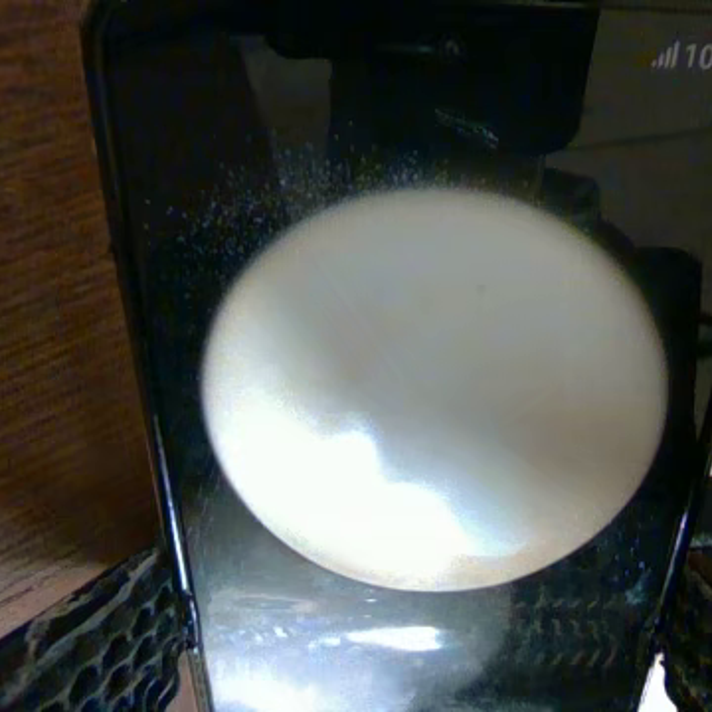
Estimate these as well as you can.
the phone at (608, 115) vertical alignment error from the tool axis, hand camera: Up 7 centimetres
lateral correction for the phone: Right
